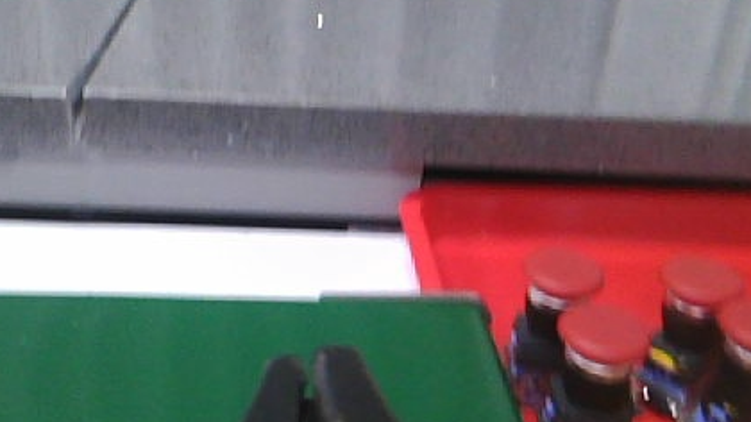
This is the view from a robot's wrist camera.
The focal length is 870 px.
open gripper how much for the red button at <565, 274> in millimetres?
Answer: 34 mm.
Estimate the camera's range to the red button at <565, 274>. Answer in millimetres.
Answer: 404 mm.
